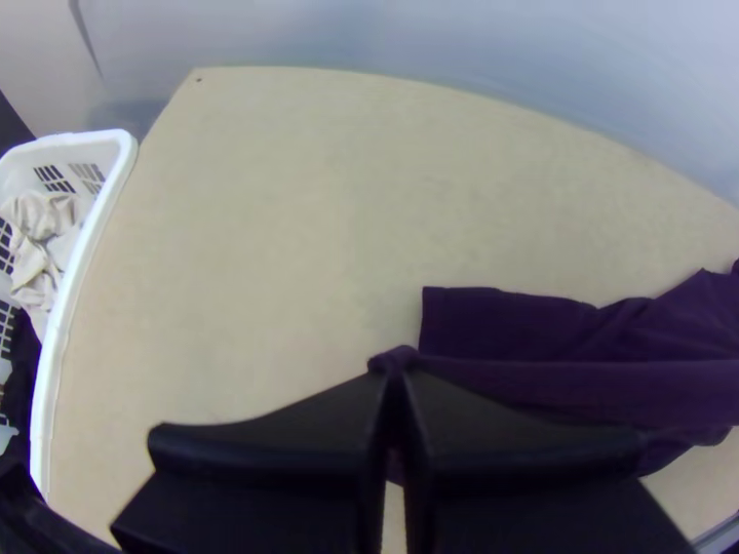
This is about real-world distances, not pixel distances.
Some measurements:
Q: What is the distance between the point at 290,241 and the point at 538,35, measured point to point? Round it.
A: 42 cm
Q: What is the distance between the point at 162,246 and the point at 117,425, measured point to point? Round it.
A: 15 cm
Q: What is the distance between the point at 275,54 and the point at 240,300, measured point to point? Round it.
A: 43 cm
Q: What's the camera depth reading for the point at 235,386? Round it.
A: 23 cm
Q: Estimate how far from the lens the point at 162,246 is. Round it.
A: 26 cm
Q: How much deeper does the point at 538,35 sit in the image than the point at 117,425? Round it.
A: 14 cm
Q: How far away does the point at 290,241 sit from the point where this was shot? Round it.
A: 27 cm
Q: Quick one: depth of the point at 275,54? Round it.
A: 46 cm
